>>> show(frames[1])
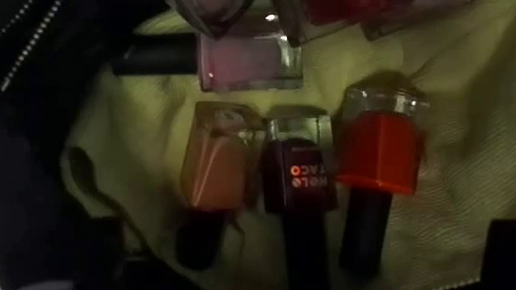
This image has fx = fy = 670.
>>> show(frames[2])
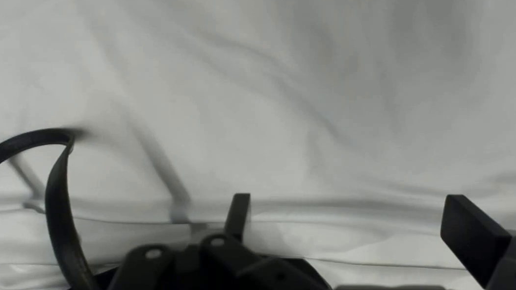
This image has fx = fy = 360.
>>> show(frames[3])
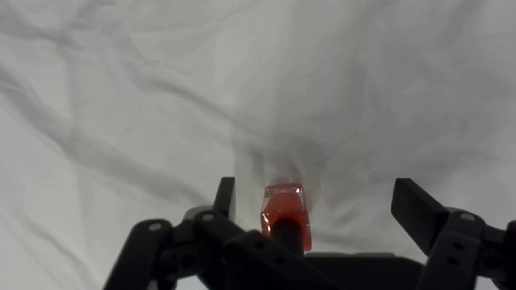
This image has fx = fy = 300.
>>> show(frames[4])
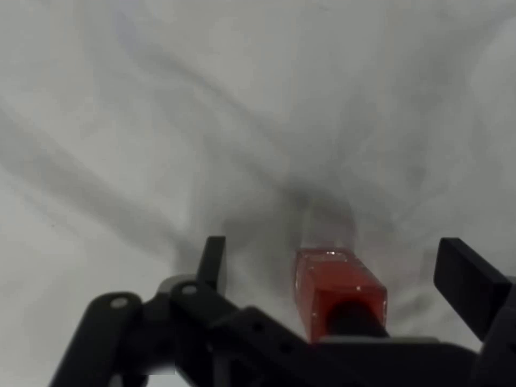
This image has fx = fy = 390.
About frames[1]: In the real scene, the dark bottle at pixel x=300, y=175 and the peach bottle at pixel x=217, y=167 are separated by 0.037 m, point to point.
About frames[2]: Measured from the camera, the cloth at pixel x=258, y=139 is 0.314 m away.
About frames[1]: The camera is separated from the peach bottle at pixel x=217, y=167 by 0.304 m.
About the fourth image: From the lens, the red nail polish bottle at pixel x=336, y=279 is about 0.150 m away.
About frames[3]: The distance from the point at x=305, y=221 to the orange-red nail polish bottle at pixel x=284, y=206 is 0.016 m.
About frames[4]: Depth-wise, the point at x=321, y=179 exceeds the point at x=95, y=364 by 0.093 m.
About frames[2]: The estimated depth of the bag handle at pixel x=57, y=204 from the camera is 0.234 m.
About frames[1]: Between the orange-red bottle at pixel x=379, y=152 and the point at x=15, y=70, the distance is 0.156 m.
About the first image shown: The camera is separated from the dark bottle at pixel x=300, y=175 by 0.302 m.
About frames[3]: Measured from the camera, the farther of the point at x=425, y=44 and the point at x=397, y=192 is the point at x=425, y=44.
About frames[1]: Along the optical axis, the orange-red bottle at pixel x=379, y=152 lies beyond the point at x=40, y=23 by 0.084 m.
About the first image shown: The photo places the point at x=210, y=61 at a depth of 0.273 m.
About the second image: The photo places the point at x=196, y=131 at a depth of 0.320 m.
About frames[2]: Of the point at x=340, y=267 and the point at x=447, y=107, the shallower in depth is the point at x=447, y=107.
